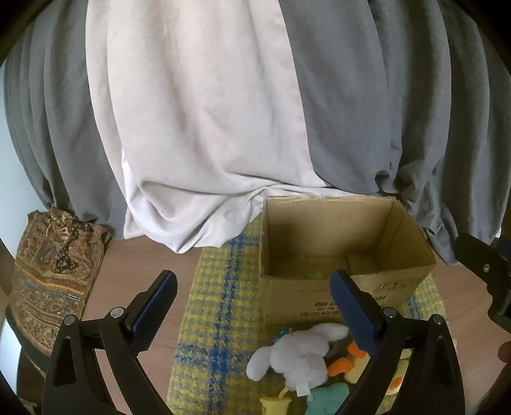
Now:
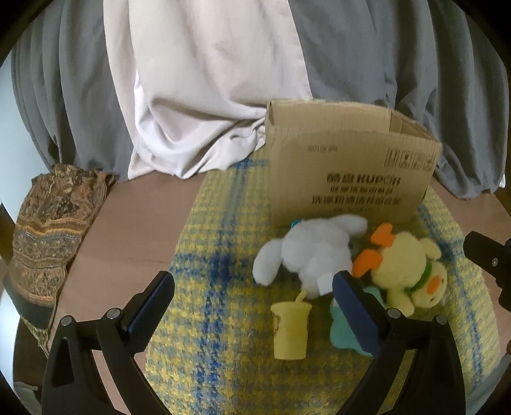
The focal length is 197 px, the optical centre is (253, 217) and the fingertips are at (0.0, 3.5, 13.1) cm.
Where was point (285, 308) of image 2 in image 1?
[270, 404]
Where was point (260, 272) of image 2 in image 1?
[252, 372]
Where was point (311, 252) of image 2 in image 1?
[293, 366]
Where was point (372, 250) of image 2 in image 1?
[346, 359]
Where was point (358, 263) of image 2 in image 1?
[332, 367]
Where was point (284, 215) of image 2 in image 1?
[274, 320]
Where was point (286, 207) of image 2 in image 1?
[276, 317]
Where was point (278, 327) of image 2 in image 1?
[265, 414]
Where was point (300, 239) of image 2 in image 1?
[285, 355]
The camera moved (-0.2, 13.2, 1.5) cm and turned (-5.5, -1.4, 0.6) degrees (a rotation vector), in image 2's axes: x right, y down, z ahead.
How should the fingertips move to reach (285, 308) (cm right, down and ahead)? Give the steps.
In image 1: (270, 404)
Lens distortion: too large to triangulate
Depth by eye: about 16.6 cm
Right of the camera: about 2.9 cm
Down from the camera: about 8.4 cm
Offset = (right, down, depth) - fingertips = (2.9, 8.4, 16.6) - (0.0, 3.5, 13.1) = (2.9, 4.9, 3.5) cm
Is that point where the fingertips would close? no
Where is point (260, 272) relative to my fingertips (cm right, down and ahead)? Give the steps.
In image 1: (252, 372)
Lens distortion: too large to triangulate
Depth by eye: about 21.0 cm
Right of the camera: about 0.8 cm
Down from the camera: about 6.1 cm
Offset = (right, down, depth) - fingertips = (0.8, 6.1, 21.0) - (0.0, 3.5, 13.1) = (0.8, 2.6, 7.9) cm
Is that point where the fingertips would close? no
